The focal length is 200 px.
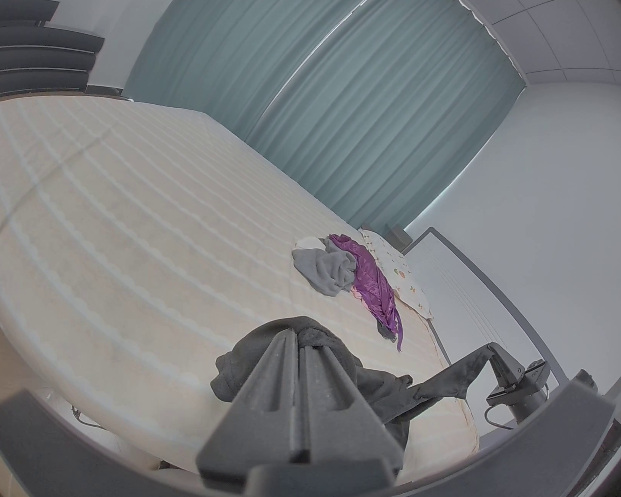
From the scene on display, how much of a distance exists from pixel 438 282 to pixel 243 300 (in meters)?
1.275

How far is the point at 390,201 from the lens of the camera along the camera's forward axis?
174.9 centimetres

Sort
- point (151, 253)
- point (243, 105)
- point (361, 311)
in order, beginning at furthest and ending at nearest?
point (243, 105), point (361, 311), point (151, 253)

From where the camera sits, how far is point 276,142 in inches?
59.45

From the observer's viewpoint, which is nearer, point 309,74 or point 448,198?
point 309,74

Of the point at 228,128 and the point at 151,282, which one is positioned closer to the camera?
the point at 151,282

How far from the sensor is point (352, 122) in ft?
4.634

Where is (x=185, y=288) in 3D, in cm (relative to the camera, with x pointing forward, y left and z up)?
(29.4, 20.8, -7.1)

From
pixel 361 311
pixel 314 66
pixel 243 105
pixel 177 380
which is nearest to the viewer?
pixel 177 380

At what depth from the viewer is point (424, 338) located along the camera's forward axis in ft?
2.878

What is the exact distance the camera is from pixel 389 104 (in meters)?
1.319

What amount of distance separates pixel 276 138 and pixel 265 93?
398 millimetres

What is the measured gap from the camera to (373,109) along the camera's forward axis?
4.426 feet

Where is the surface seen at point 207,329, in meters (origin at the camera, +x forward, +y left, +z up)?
(0.278, 0.160, -0.130)

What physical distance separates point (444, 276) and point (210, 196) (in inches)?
54.45

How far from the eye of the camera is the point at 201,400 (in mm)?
198

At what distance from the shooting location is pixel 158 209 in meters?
0.346

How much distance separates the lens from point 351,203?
69.71 inches

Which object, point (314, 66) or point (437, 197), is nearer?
point (314, 66)

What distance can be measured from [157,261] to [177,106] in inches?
77.06

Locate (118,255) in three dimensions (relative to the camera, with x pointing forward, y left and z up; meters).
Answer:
(0.228, 0.298, -0.018)

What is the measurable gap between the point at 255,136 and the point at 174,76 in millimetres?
1056

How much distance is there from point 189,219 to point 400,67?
6.211 ft
